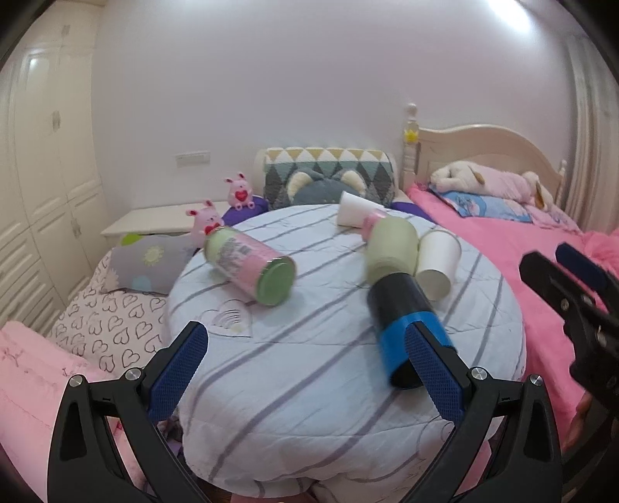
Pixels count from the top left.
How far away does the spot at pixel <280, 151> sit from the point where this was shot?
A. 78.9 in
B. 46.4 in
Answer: B
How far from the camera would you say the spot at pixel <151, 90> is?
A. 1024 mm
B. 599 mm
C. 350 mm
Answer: A
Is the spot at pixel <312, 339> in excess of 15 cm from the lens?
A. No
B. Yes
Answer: B
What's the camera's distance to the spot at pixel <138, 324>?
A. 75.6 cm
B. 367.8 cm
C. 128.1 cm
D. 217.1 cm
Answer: A
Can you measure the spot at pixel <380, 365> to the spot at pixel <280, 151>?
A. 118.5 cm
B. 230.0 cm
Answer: A
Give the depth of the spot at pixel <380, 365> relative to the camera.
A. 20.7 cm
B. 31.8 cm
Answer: A
